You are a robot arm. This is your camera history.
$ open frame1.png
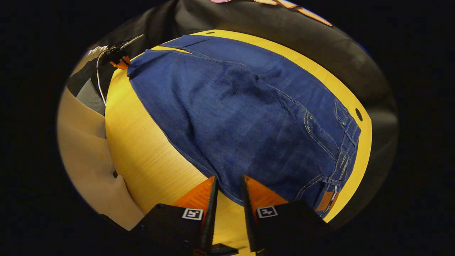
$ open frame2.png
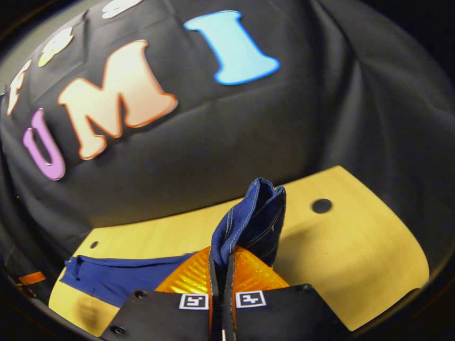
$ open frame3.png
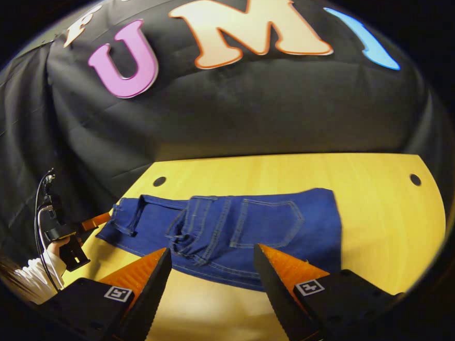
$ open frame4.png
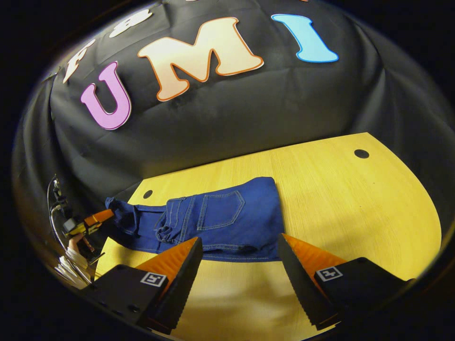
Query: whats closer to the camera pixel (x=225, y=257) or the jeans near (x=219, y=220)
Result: Pixel (x=225, y=257).
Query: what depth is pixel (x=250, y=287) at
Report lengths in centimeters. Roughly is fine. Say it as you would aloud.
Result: Twenty-two centimetres.
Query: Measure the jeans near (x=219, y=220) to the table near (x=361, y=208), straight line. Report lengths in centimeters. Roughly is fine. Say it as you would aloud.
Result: Thirty-six centimetres.
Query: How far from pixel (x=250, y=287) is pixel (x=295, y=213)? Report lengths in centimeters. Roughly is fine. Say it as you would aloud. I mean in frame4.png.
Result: Twenty-two centimetres.
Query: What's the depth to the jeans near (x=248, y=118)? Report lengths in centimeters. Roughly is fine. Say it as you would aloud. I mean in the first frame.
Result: Seventeen centimetres.
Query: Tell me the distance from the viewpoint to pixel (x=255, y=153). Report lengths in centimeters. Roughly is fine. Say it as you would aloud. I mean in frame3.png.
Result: Fifty-seven centimetres.
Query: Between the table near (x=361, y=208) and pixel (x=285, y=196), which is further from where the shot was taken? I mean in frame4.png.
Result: Pixel (x=285, y=196).
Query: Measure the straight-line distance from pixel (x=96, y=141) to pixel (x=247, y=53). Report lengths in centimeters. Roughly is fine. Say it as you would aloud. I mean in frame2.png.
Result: Fifty centimetres.
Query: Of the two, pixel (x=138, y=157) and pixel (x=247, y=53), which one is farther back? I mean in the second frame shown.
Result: Pixel (x=138, y=157).
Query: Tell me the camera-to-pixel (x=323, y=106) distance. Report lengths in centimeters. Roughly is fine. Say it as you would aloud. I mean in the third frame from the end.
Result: Forty centimetres.
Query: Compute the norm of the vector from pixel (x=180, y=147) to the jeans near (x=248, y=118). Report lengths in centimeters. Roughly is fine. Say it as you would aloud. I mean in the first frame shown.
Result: Twelve centimetres.
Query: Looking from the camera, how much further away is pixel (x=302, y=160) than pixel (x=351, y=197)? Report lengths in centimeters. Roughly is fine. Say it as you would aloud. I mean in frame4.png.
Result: Nineteen centimetres.
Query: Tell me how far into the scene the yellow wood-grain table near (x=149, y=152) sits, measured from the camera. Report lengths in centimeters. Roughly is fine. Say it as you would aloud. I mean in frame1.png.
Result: Seventeen centimetres.
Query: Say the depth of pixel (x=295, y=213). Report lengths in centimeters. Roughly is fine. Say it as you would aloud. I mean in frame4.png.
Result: Thirty-three centimetres.
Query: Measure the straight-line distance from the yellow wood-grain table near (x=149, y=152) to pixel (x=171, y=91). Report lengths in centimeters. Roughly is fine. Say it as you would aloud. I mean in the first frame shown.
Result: Fourteen centimetres.
